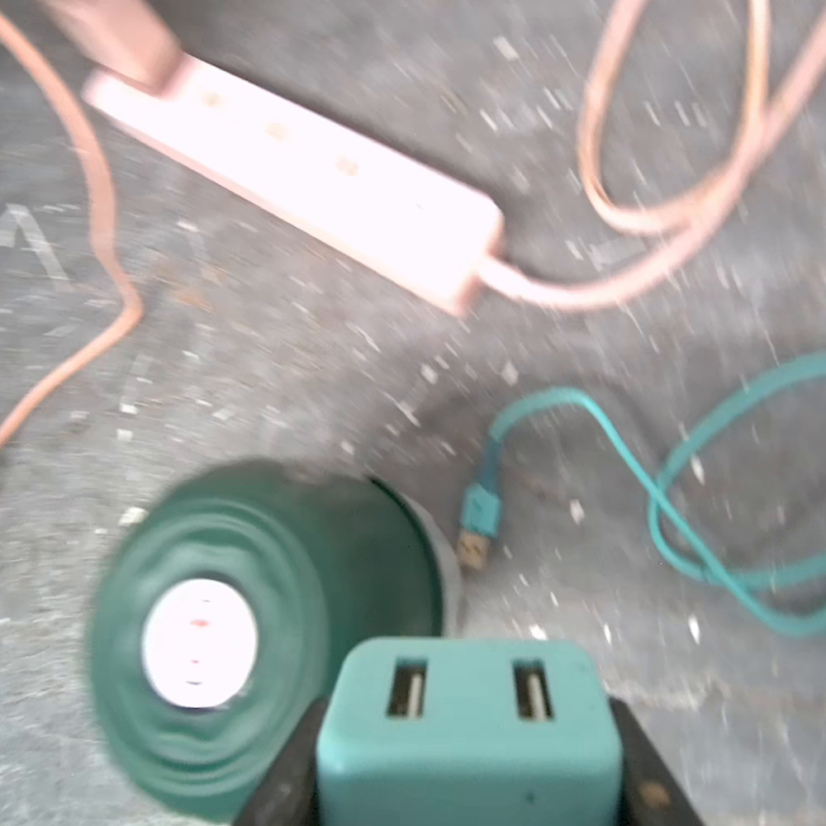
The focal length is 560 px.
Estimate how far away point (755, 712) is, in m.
0.204
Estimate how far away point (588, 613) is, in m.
0.221
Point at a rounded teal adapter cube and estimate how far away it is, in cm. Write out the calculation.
Location: (468, 771)
Edge pixels: (317, 770), (622, 770)
Size in pixels = 622 − 317 = 305 px
Actual size ≈ 3.8 cm
Depth = focal length × actual size ÷ size in pixels = 560 × 3.8 ÷ 305 = 7.0 cm
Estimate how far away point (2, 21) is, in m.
0.354
